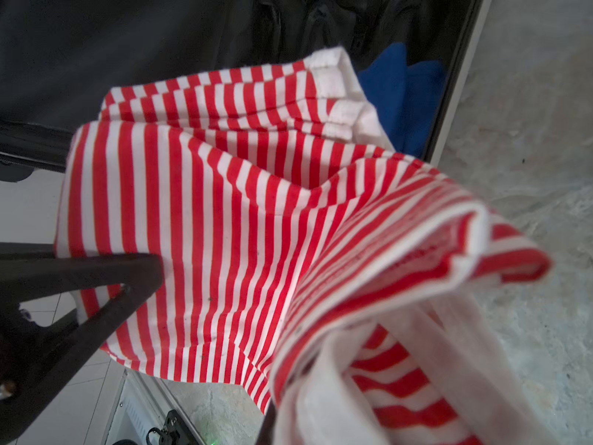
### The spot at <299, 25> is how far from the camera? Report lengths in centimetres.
41.8 centimetres

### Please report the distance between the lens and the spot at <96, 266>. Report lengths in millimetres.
94 millimetres

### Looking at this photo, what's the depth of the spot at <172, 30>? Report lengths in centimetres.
39.5 centimetres

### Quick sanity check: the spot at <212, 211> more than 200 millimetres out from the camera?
no

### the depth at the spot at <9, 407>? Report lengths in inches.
3.3 inches

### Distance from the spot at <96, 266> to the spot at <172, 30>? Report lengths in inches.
17.0 inches

